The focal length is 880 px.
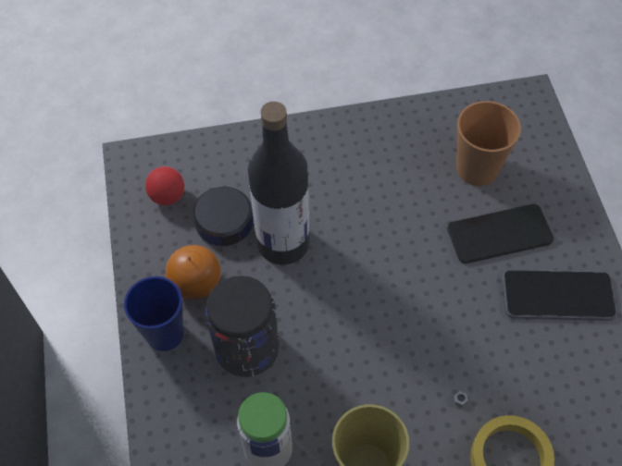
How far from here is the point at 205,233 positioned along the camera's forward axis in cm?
124.9

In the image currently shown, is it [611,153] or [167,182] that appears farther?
[611,153]

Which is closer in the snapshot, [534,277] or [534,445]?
[534,445]

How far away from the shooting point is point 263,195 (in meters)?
1.11

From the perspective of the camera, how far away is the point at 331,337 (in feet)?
3.93

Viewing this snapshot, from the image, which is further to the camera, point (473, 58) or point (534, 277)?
point (473, 58)

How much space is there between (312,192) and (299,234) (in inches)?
5.26

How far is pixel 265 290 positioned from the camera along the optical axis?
108.4 centimetres

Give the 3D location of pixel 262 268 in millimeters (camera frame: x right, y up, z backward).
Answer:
(-69, -51, -1254)

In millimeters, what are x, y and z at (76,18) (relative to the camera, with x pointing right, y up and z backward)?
(-623, 568, -2350)

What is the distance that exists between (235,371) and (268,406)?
0.15m

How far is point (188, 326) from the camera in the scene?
1210mm

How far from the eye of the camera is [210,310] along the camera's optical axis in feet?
3.51

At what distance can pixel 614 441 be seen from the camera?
3.683 feet

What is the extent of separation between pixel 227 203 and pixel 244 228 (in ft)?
0.15

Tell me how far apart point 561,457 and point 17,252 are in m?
1.33

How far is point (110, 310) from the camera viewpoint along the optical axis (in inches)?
75.39
